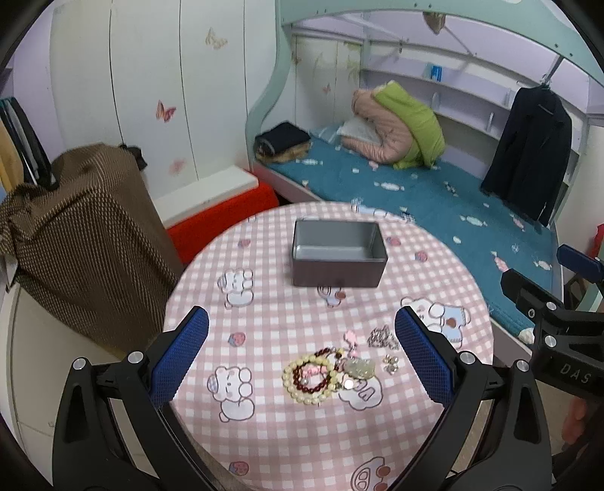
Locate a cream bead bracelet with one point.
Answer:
[293,381]

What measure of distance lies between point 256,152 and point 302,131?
1.085 ft

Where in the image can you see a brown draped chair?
(76,234)

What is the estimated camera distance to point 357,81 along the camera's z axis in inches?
65.89

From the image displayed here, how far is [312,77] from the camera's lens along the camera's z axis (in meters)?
1.410

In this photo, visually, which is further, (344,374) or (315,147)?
(315,147)

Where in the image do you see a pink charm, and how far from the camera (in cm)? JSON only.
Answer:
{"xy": [351, 337], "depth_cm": 30.3}

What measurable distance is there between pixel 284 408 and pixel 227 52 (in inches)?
61.58

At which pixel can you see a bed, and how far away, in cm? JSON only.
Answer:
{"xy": [415, 189], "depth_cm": 116.3}

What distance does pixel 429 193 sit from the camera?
1140mm

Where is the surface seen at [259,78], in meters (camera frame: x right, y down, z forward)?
(-0.280, -1.052, 1.192)

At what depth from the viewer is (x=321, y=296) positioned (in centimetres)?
36.1

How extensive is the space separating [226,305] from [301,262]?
5.49 inches

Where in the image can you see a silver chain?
(382, 336)

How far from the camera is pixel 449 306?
33.2cm

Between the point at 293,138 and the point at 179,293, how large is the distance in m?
1.243

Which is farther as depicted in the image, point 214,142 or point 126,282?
point 214,142

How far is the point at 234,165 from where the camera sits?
1.469 meters

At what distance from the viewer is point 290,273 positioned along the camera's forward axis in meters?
0.398

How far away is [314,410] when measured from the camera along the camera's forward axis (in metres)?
0.233

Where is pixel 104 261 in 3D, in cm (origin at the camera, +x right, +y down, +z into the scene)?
(-57.6, 5.2, 48.7)

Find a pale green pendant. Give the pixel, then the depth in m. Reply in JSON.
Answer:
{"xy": [358, 366], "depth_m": 0.269}

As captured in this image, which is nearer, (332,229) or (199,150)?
(332,229)
